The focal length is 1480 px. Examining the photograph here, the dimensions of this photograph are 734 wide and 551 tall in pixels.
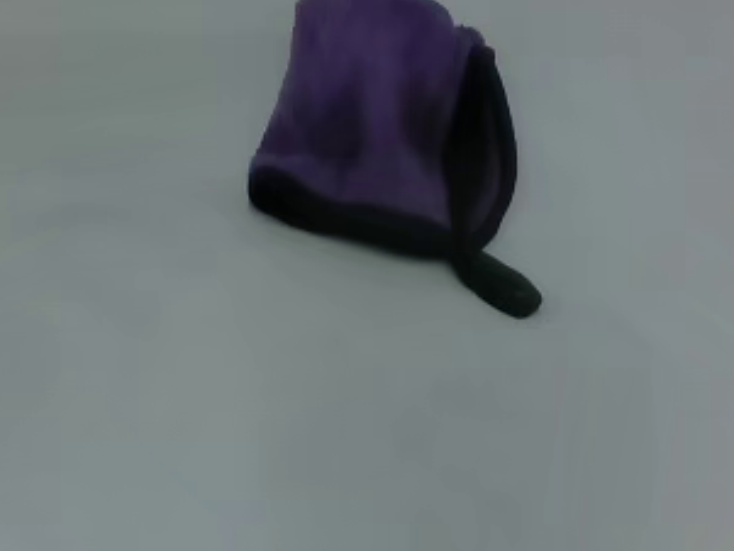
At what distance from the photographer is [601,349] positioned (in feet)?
1.872

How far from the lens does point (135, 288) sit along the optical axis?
57.2 cm

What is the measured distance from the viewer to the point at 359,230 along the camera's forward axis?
585mm

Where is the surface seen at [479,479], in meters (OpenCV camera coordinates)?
(0.040, 0.073, 0.535)

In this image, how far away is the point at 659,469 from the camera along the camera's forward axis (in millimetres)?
543

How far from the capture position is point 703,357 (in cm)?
57.2

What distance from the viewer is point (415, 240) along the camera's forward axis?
57.8cm

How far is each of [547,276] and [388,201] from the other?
2.70 inches

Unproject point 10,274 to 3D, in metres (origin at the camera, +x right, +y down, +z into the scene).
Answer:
(-0.139, -0.001, 0.572)

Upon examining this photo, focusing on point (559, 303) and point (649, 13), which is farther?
point (649, 13)

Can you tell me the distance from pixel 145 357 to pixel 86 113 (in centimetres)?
12.5

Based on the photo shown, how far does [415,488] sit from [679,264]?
14.5cm

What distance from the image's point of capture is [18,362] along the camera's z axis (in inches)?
21.63

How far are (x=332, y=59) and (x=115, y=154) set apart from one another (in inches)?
3.82

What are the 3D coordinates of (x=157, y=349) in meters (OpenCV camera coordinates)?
(-0.079, 0.028, 0.557)

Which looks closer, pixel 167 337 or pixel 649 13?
pixel 167 337

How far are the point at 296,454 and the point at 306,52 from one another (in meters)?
0.175

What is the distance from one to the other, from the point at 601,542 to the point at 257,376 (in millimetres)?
136

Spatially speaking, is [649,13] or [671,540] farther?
[649,13]

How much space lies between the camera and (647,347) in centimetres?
57.3

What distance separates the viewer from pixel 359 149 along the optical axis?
0.591m
